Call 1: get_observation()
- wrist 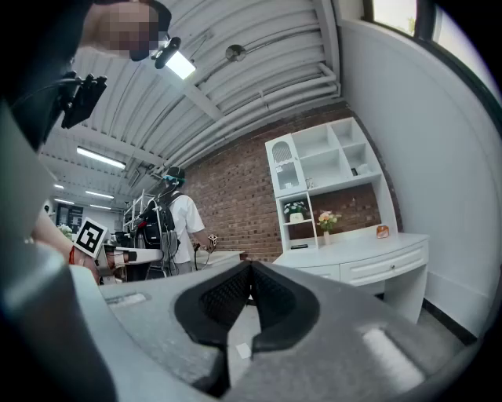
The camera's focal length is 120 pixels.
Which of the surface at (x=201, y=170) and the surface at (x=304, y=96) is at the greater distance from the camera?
the surface at (x=201, y=170)
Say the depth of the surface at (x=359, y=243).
2.2 ft
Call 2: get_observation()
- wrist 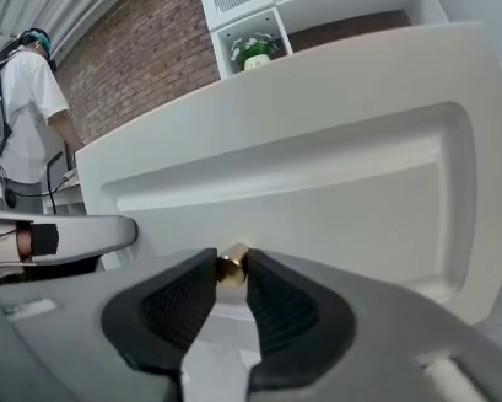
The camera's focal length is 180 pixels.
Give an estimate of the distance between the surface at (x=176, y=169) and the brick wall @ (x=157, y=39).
5.0 ft
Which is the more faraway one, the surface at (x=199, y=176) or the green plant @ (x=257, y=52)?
the green plant @ (x=257, y=52)
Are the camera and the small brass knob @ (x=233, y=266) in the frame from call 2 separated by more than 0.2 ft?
yes
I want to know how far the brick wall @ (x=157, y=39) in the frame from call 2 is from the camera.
3.0 ft
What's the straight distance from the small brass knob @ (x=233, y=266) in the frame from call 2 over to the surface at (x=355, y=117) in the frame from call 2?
0.3 ft
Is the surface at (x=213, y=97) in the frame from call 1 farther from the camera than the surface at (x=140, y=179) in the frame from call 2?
yes
